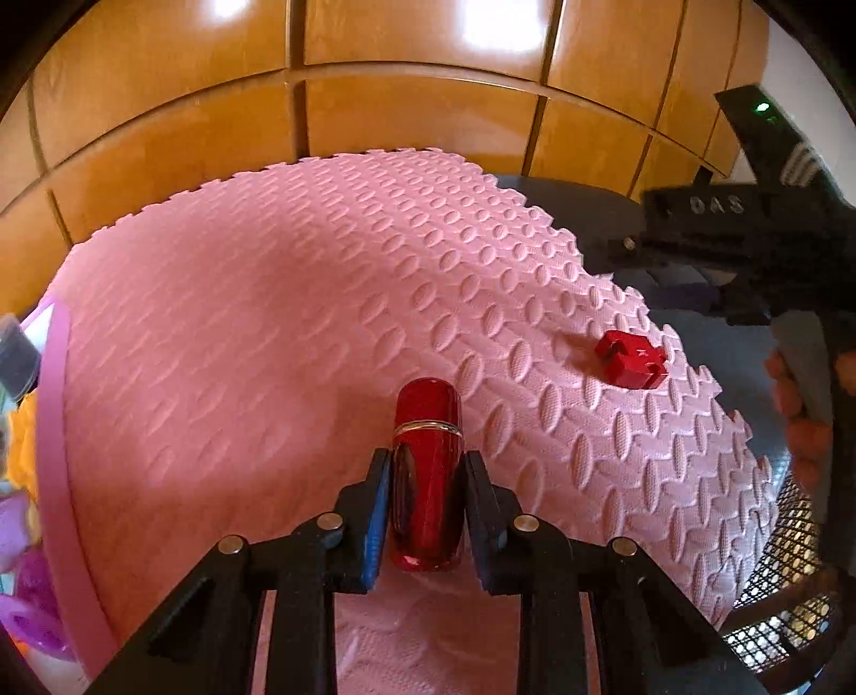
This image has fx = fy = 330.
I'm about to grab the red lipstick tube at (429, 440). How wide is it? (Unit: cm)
2.3
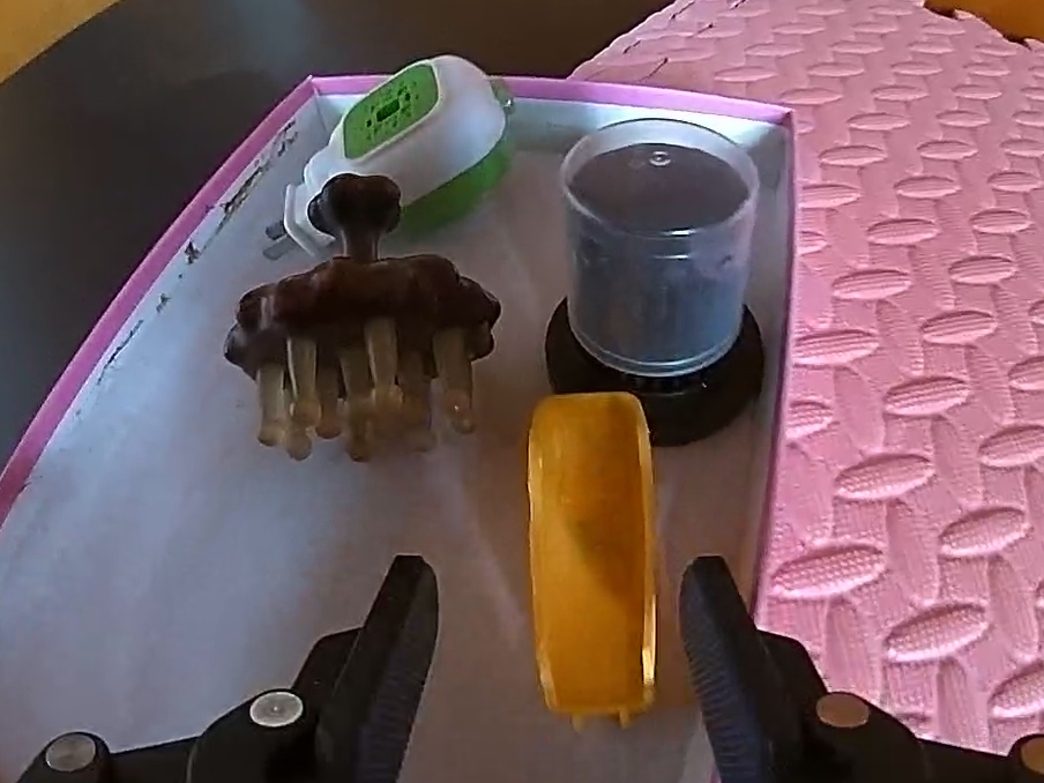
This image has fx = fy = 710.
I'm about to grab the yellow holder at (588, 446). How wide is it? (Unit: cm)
2.5
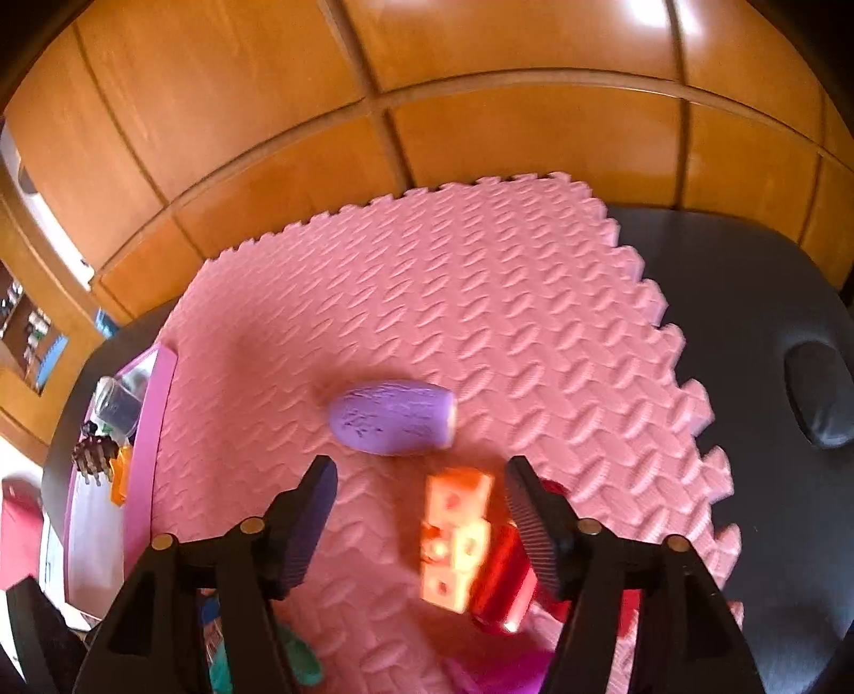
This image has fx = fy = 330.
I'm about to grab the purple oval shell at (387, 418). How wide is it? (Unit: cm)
4.0
